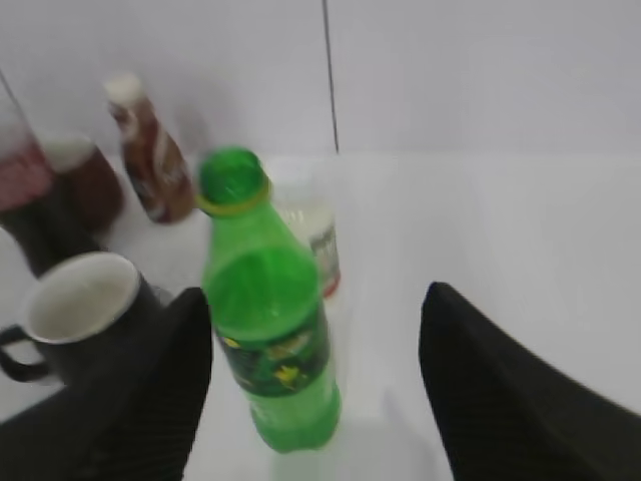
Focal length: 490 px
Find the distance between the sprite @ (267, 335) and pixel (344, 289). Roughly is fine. 19 centimeters
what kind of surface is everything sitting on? it's all on a plain white surface.
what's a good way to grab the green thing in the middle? grip it gently around the sides
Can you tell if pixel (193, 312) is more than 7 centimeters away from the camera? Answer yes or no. yes
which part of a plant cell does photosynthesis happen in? the chloroplasts
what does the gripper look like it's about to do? probably pick up the green bottle
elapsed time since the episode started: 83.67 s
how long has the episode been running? it's been running for 83.67 s.
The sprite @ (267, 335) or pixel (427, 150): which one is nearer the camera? the sprite @ (267, 335)
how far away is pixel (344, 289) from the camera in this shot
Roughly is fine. 37 centimeters
